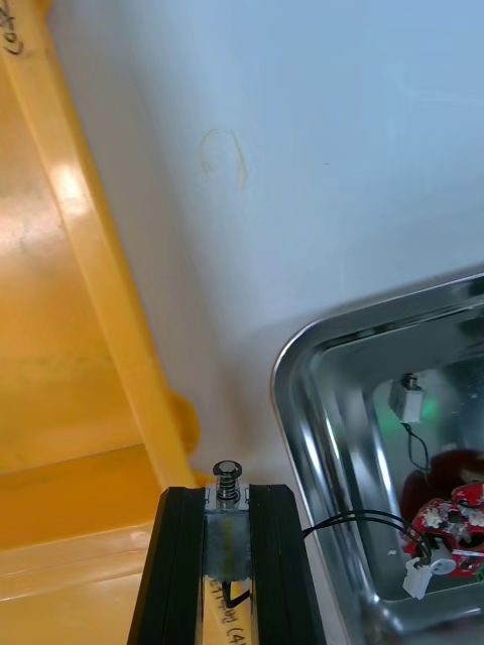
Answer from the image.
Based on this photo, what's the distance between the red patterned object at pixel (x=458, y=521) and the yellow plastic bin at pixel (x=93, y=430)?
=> Approx. 24 cm
